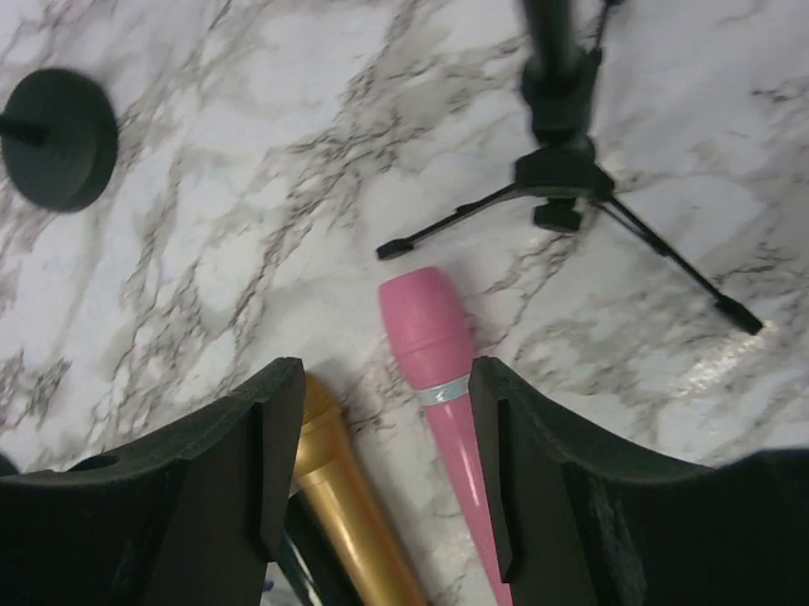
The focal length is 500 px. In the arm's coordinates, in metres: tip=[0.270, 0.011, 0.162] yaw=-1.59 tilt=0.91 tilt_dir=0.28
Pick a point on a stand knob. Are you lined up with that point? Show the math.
Stand knob: pixel (57, 120)
Going straight down, the gripper lands at: (488, 336)
Offset right in the picture ≈ -0.315 m
Offset up in the picture ≈ 0.157 m
Picture right, in the arm's axes = (cos(yaw), sin(yaw)) = (cos(-1.59), sin(-1.59)) = (-0.019, -1.000)
Picture up, in the arm's axes = (-sin(yaw), cos(yaw)) = (1.000, -0.019)
Move = offset right · picture right + offset up · picture up = -0.315 · (-0.019, -1.000) + 0.157 · (1.000, -0.019) = (0.163, 0.312) m
New position = tip + move = (0.270, 0.011) + (0.163, 0.312) = (0.433, 0.323) m
Distance to move = √(0.163² + 0.312²) = 0.352 m
Lined up (within 0.02 m)? 0.352 ≥ 0.02, so no
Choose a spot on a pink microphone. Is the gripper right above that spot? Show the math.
Pink microphone: pixel (422, 312)
Going straight down, the gripper lands at: (488, 336)
Offset right in the picture ≈ -0.024 m
Offset up in the picture ≈ 0.015 m
Picture right, in the arm's axes = (cos(yaw), sin(yaw)) = (cos(-1.59), sin(-1.59)) = (-0.019, -1.000)
Picture up, in the arm's axes = (-sin(yaw), cos(yaw)) = (1.000, -0.019)
Move = offset right · picture right + offset up · picture up = -0.024 · (-0.019, -1.000) + 0.015 · (1.000, -0.019) = (0.015, 0.024) m
New position = tip + move = (0.270, 0.011) + (0.015, 0.024) = (0.285, 0.035) m
Distance to move = √(0.015² + 0.024²) = 0.028 m
Lined up (within 0.02 m)? 0.028 ≥ 0.02, so no
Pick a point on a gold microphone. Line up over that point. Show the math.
Gold microphone: pixel (330, 479)
Going straight down, the gripper lands at: (488, 336)
Offset right in the picture ≈ -0.085 m
Offset up in the picture ≈ -0.083 m
Picture right, in the arm's axes = (cos(yaw), sin(yaw)) = (cos(-1.59), sin(-1.59)) = (-0.019, -1.000)
Picture up, in the arm's axes = (-sin(yaw), cos(yaw)) = (1.000, -0.019)
Move = offset right · picture right + offset up · picture up = -0.085 · (-0.019, -1.000) + (-0.083) · (1.000, -0.019) = (-0.081, 0.087) m
New position = tip + move = (0.270, 0.011) + (-0.081, 0.087) = (0.189, 0.098) m
Distance to move = √((-0.081)² + 0.087²) = 0.119 m
Already lined up (within 0.02 m)? 0.119 ≥ 0.02, so no
